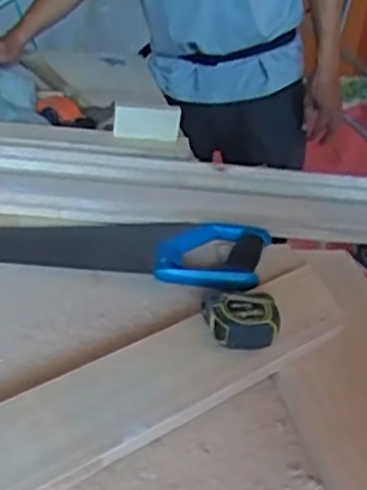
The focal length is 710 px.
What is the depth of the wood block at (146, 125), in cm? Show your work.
Edges: (113, 120), (179, 124)
Real size ≈ 10.2 cm
Size in the image = √((179 − 113)² + (124 − 120)²) = 66 px
Depth = focal length × real size / size in the image = 710 × 10.2 / 66 = 109.7 cm
